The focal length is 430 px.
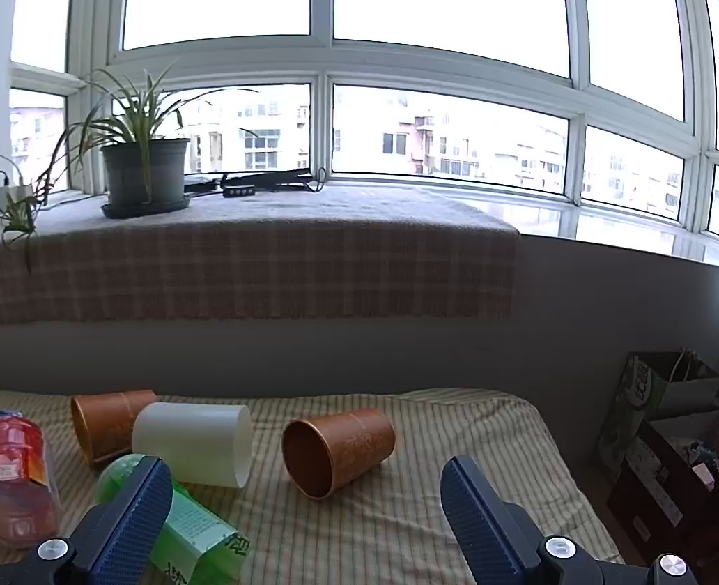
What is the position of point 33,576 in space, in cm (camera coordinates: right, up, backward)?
(-6.0, -5.1, -4.9)

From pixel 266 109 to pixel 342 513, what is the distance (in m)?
1.189

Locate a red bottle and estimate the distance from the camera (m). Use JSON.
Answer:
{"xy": [12, 484], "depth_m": 0.211}

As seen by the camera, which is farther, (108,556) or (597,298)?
(597,298)

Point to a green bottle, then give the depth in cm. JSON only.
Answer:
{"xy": [194, 540], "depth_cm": 22.0}

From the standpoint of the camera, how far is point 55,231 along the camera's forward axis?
49.4cm

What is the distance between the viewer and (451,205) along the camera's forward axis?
737mm

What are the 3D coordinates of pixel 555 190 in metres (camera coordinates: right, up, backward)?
(0.709, 0.382, -1.406)

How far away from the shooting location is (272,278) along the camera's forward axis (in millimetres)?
549

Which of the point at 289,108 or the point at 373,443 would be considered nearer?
the point at 373,443

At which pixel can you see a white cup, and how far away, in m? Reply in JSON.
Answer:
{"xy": [194, 445], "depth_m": 0.312}

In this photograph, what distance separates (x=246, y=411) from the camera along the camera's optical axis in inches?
14.09

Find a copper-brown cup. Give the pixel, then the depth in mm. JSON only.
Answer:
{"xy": [338, 452], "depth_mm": 321}

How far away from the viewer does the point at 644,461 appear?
54.3cm

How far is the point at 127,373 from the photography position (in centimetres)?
55.0

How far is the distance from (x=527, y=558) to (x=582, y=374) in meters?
0.717

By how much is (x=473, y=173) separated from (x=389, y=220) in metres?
0.918

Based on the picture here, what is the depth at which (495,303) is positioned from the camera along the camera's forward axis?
0.600 m

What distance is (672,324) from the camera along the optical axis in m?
0.681

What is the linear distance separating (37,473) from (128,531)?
267mm

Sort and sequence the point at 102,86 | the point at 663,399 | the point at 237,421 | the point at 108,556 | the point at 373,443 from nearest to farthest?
the point at 108,556 → the point at 237,421 → the point at 373,443 → the point at 663,399 → the point at 102,86
